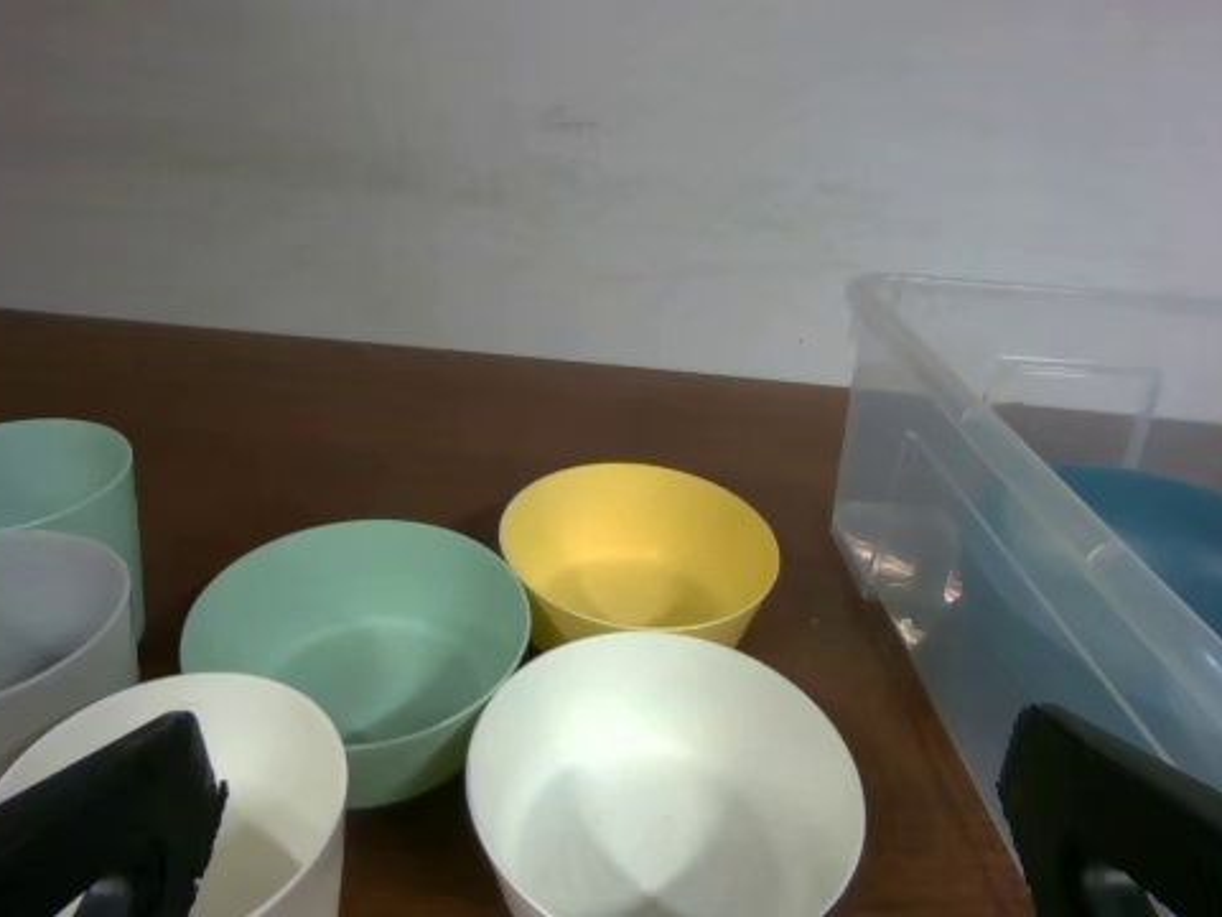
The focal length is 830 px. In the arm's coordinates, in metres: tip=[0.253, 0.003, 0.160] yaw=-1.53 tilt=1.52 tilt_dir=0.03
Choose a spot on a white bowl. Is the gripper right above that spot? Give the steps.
White bowl: at (663, 765)
Going straight down, the gripper lands: below the image
Error right in the image ≈ 0.033 m
Error up in the image ≈ 0.138 m
Image right, in the arm's axes = (cos(yaw), sin(yaw)) = (cos(-1.53), sin(-1.53)) = (0.041, -0.999)
Image up, in the arm's axes = (-sin(yaw), cos(yaw)) = (0.999, 0.041)
Move = error right × image right + error up × image up = 0.033 × (0.041, -0.999) + 0.138 × (0.999, 0.041) = (0.139, -0.027) m
New position = tip + move = (0.253, 0.003) + (0.139, -0.027) = (0.392, -0.024) m
Length of the move = √(0.139² + (-0.027)²) = 0.142 m
Lined up (within 0.02 m)? 0.142 ≥ 0.02, so no
